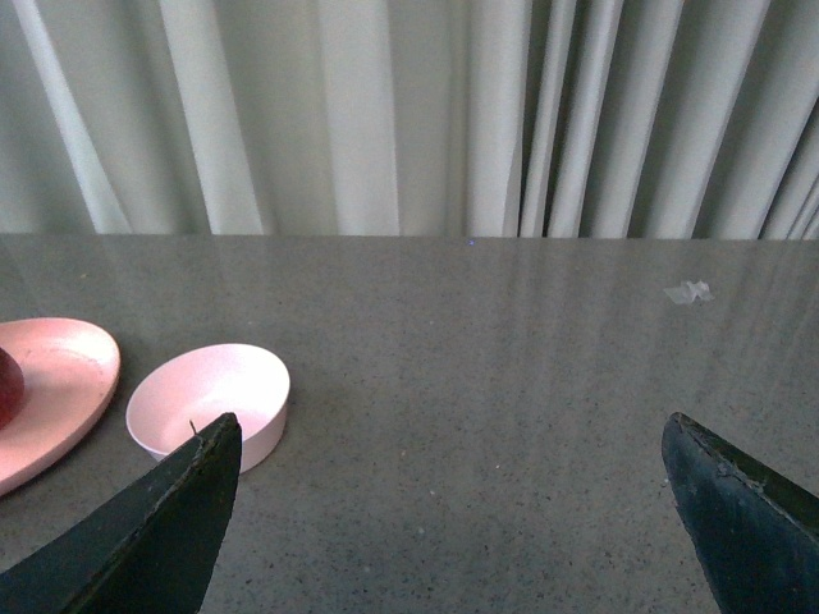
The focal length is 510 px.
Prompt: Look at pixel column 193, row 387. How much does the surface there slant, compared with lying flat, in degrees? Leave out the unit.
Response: 59

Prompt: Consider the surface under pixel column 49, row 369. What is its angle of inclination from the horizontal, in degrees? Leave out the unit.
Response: 2

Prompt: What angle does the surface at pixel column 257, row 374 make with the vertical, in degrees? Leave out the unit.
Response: 28

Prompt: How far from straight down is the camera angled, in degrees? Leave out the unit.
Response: 58

